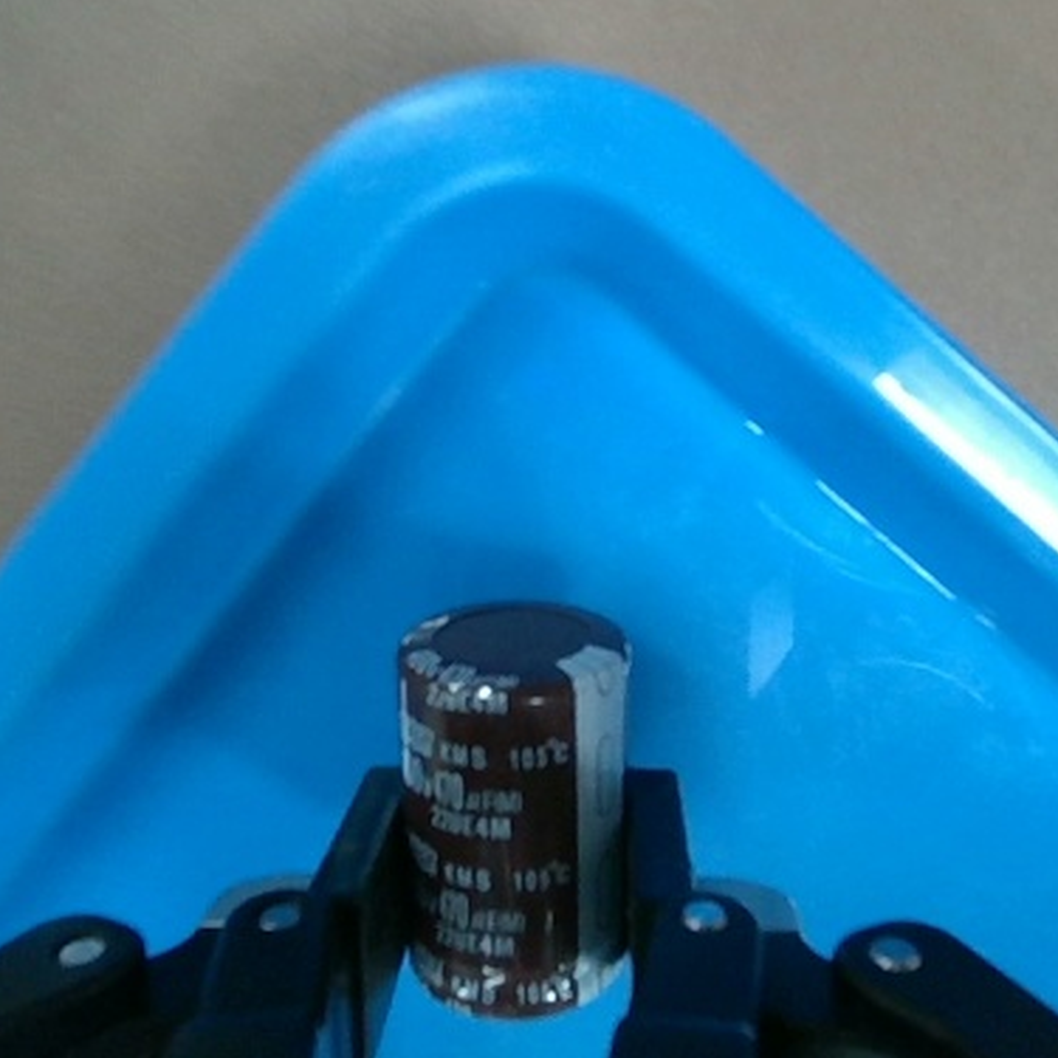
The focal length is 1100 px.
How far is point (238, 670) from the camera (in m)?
0.16
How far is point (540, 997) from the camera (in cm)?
13.5
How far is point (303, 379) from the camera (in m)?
0.13
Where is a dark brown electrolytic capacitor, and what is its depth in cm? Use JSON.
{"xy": [509, 726], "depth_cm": 13.0}
